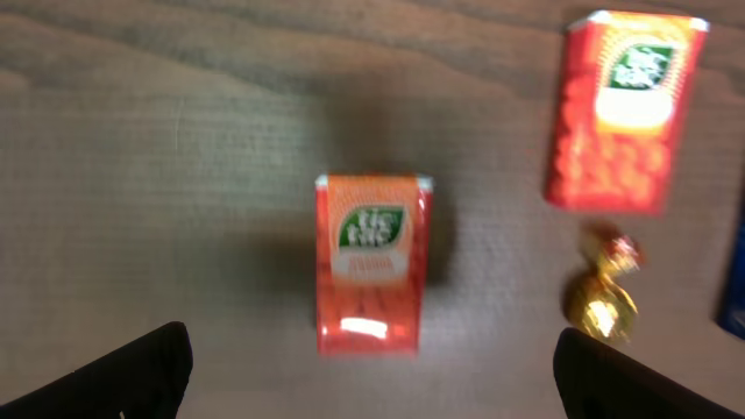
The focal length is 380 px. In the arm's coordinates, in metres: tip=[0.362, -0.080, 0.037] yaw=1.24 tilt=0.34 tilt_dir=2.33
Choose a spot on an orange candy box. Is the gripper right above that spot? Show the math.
Orange candy box: pixel (367, 262)
Going straight down, the gripper lands at: (355, 293)
Error right in the image ≈ 0.004 m
Error up in the image ≈ 0.012 m
Image right, in the arm's axes = (cos(yaw), sin(yaw)) = (cos(1.24), sin(1.24)) = (0.325, 0.946)
Image up, in the arm's axes = (-sin(yaw), cos(yaw)) = (-0.946, 0.325)
Move = error right * image right + error up * image up = 0.004 * (0.325, 0.946) + 0.012 * (-0.946, 0.325) = (-0.010, 0.008) m
Goal = tip + move = (0.362, -0.080) + (-0.010, 0.008) = (0.352, -0.072) m
Distance to move = sqrt((-0.010)^2 + 0.008^2) = 0.013 m
Lined up (within 0.02 m)? 0.013 < 0.02, so yes
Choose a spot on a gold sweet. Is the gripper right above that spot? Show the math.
Gold sweet: pixel (605, 292)
Going straight down, the gripper lands at: (355, 293)
Error right in the image ≈ 0.096 m
Error up in the image ≈ -0.003 m
Image right, in the arm's axes = (cos(yaw), sin(yaw)) = (cos(1.24), sin(1.24)) = (0.325, 0.946)
Image up, in the arm's axes = (-sin(yaw), cos(yaw)) = (-0.946, 0.325)
Move = error right * image right + error up * image up = 0.096 * (0.325, 0.946) + (-0.003) * (-0.946, 0.325) = (0.034, 0.090) m
Goal = tip + move = (0.362, -0.080) + (0.034, 0.090) = (0.396, 0.010) m
Distance to move = sqrt(0.034^2 + 0.090^2) = 0.096 m
Lined up (within 0.02 m)? 0.096 >= 0.02, so no
